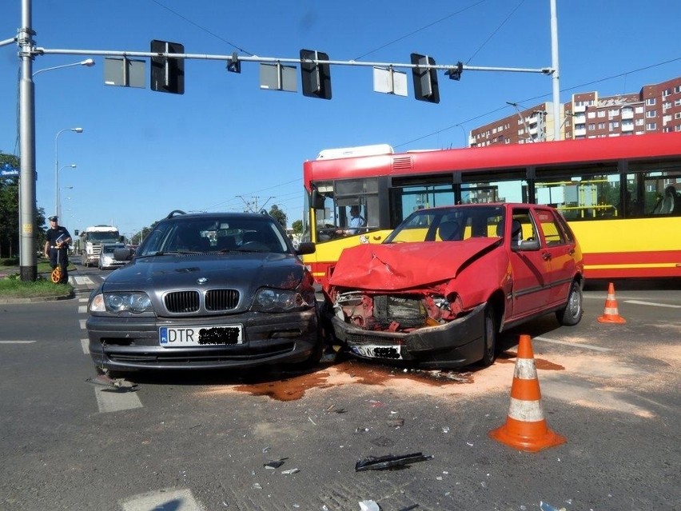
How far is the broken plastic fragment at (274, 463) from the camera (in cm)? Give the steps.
Opposite edges: (263, 464), (287, 458)
Physical size ~ 14.0 cm
Size in the image = sqrt((287 - 263)**2 + (464 - 458)**2) = 25 px
Focal length ~ 580 px
Distance = focal length * physical size / size in the image = 580 * 14.0 / 25 = 324.8 cm
